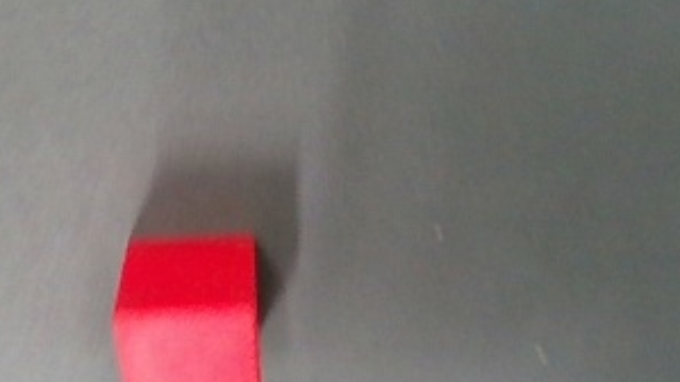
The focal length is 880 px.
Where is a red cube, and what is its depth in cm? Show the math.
Pixel: (187, 305)
Edges: (114, 333), (257, 327)
Apparent span = sqrt((257 - 114)**2 + (333 - 327)**2) = 143 px
True span ~ 3.4 cm
Distance from the camera = focal length * true span / apparent span = 880 * 3.4 / 143 = 20.9 cm
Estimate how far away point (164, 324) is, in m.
0.209
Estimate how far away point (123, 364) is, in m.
0.215
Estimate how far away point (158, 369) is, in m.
0.216
